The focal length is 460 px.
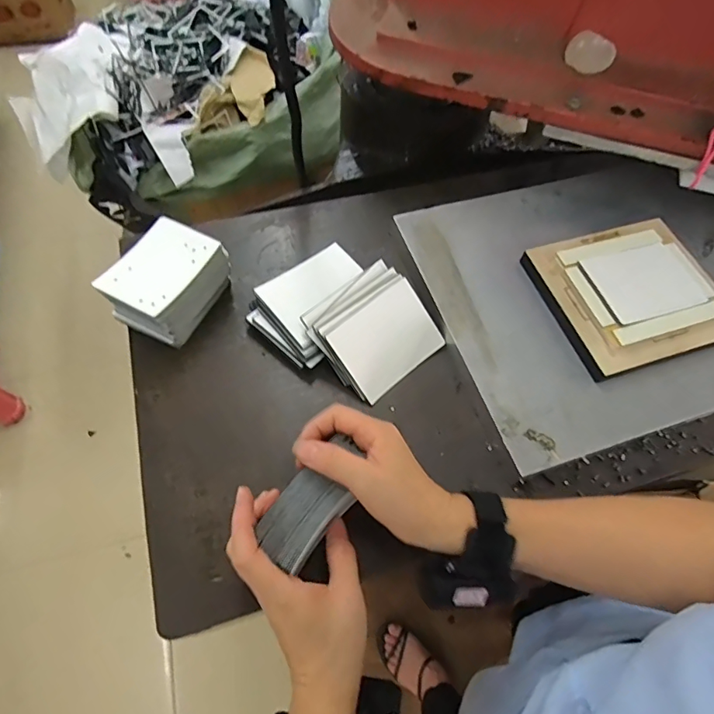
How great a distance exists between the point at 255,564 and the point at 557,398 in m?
0.31

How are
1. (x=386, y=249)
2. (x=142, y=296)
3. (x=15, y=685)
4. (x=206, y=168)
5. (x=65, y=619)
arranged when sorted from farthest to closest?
1. (x=65, y=619)
2. (x=15, y=685)
3. (x=206, y=168)
4. (x=386, y=249)
5. (x=142, y=296)

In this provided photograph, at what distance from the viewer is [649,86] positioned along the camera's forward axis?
52.6 cm

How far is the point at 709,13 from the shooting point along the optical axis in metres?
0.62

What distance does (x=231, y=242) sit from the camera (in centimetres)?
53.0

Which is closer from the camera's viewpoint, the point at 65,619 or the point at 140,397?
the point at 140,397

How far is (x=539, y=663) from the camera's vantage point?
395 mm

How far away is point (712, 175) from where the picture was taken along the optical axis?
20.27 inches

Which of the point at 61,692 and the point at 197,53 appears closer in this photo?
the point at 197,53

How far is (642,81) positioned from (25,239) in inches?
74.72

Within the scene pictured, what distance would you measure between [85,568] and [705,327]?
1.65 meters

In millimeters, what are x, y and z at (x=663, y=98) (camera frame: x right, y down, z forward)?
(332, -279, 501)

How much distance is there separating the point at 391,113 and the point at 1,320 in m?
1.58

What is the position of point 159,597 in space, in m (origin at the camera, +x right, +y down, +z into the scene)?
(-0.158, 0.192, 0.370)

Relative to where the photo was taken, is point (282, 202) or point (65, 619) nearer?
point (282, 202)

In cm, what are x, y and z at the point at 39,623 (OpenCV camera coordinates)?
(-86.7, 72.9, 126.7)

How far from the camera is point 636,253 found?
50.2cm

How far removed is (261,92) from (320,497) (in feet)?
2.94

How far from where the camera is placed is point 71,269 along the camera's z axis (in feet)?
5.29

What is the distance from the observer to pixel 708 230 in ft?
1.83

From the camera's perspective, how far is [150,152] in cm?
96.7

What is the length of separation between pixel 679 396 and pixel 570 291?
146mm

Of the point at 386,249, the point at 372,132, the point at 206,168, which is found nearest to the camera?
the point at 386,249
